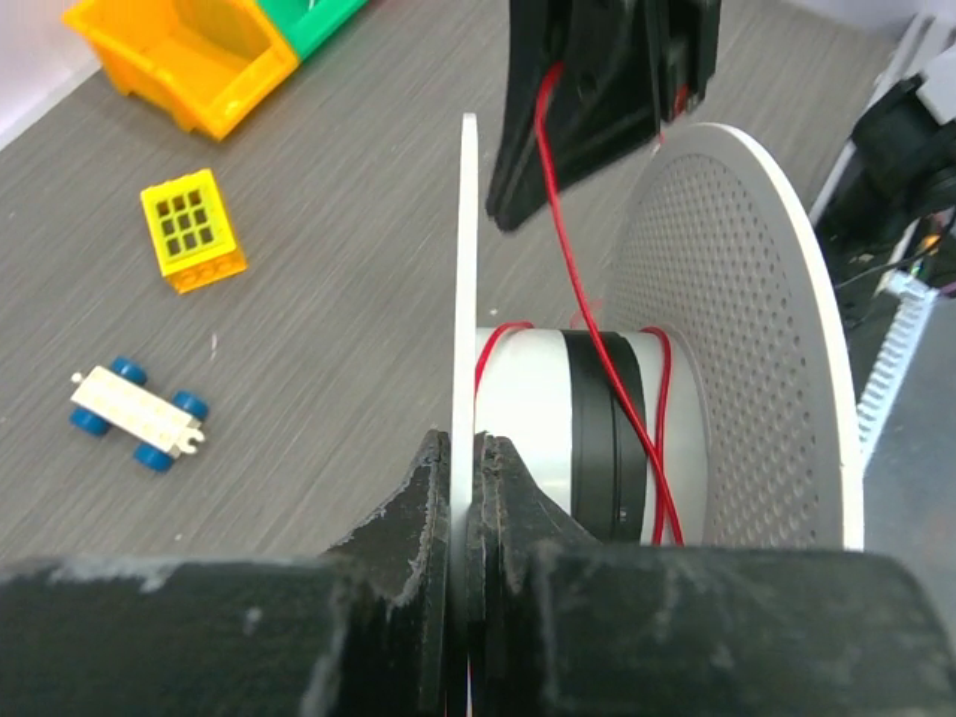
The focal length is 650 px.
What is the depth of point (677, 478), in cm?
16.2
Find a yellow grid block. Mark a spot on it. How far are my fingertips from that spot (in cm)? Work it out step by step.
Where the fingertips would meet: pixel (468, 440), depth ≈ 14.9 cm
Yellow grid block: pixel (185, 212), depth ≈ 56.4 cm
Ahead = object depth - fingertip depth = 56.4 - 14.9 = 41.5 cm
Right of the fingertips ≈ -25.7 cm
Down from the fingertips ≈ -14.8 cm
Straight-line distance = √(ahead² + right² + down²) = √(41.5² + (-25.7)² + (-14.8)²) = 51.0 cm
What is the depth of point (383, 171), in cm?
62.3
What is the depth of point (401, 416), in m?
0.524
